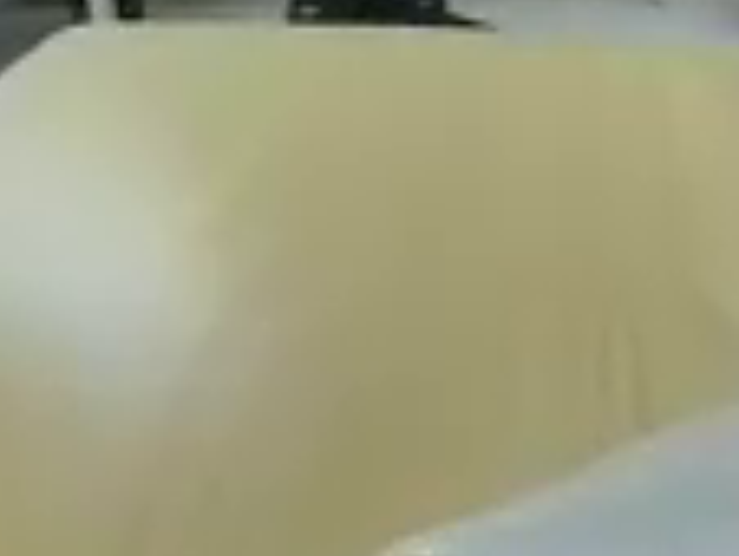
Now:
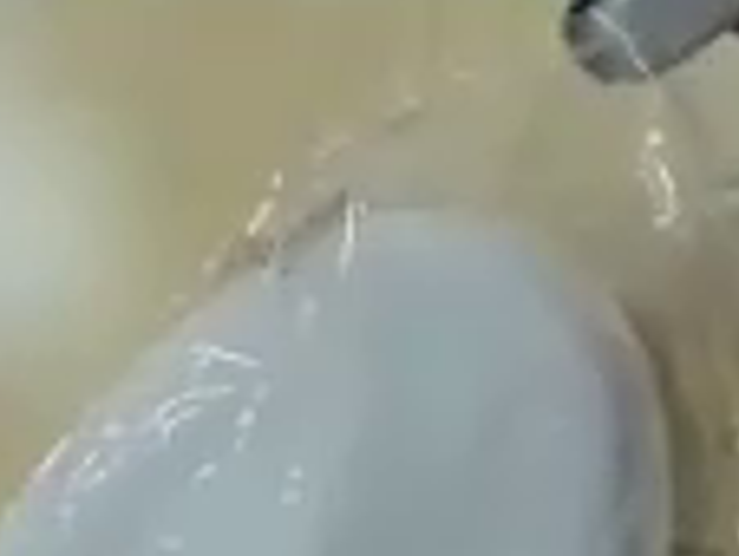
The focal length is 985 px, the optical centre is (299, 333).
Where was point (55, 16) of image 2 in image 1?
[281, 92]
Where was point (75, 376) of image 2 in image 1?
[396, 449]
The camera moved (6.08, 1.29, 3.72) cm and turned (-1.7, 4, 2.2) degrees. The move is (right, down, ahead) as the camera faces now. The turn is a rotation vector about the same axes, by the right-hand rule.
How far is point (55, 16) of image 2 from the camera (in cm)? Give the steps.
In image 1: (281, 92)
Lens distortion: too large to triangulate
Estimated depth ≈ 41.2 cm
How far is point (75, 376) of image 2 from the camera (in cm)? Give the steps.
In image 1: (396, 449)
Lens distortion: small
With the camera's turn undone = (396, 449) rotated by (1.7, -4, -2.2) degrees = (331, 417)
Shift in x = 331 − 75 = 256 px
Pixels from centre = 331 − 299 = 32 px
Depth = (focal length × move right − pixels from centre × move ahead) / shift = (985 × 6.08 − 32 × 3.72) / 256 = (5988.8 − 119.04) / 256 = 5869.76 / 256 = 22.9 cm
